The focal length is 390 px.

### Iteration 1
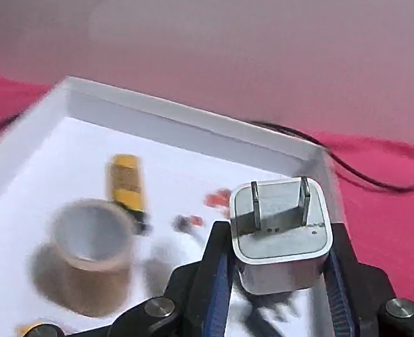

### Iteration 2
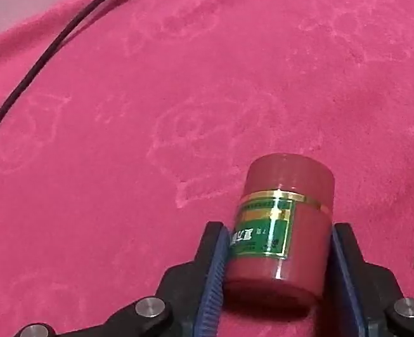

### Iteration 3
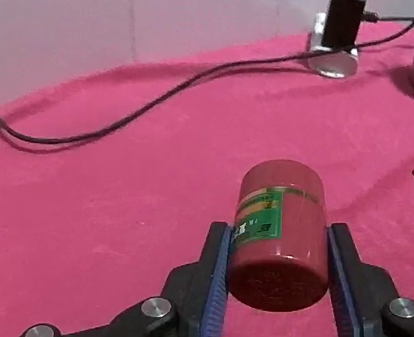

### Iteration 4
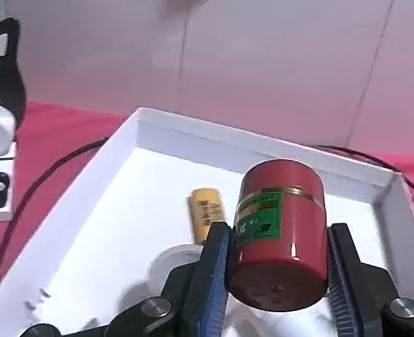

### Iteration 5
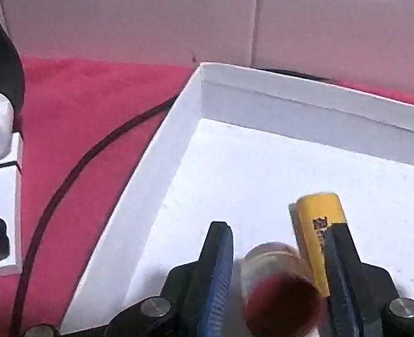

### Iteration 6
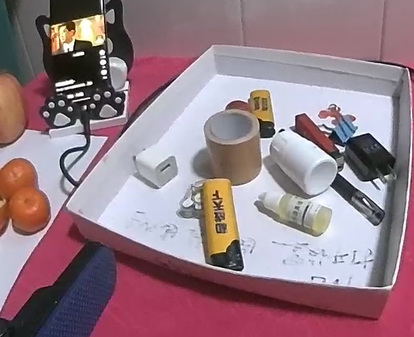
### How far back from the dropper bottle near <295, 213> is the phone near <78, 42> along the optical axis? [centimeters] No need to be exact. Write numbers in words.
fourteen centimetres

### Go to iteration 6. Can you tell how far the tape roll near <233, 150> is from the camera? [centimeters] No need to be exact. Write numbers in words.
thirty-two centimetres

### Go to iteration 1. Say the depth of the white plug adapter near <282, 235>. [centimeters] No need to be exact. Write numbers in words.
ten centimetres

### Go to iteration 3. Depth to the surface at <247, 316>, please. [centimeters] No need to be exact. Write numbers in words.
twenty-one centimetres

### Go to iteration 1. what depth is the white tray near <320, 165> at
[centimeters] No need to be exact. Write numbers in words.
thirty-three centimetres

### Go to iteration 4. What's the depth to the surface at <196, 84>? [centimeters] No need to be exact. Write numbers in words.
thirty-nine centimetres

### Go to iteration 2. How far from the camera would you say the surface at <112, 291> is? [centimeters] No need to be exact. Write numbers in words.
thirteen centimetres

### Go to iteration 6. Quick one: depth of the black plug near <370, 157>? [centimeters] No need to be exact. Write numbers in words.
thirty-two centimetres

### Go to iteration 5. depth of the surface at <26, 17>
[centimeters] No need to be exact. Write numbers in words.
twenty-six centimetres

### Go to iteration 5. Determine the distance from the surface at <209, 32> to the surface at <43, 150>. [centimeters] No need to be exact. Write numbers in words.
fourteen centimetres

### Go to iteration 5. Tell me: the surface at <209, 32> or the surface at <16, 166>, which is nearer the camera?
the surface at <16, 166>

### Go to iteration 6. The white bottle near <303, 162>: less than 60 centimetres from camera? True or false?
true

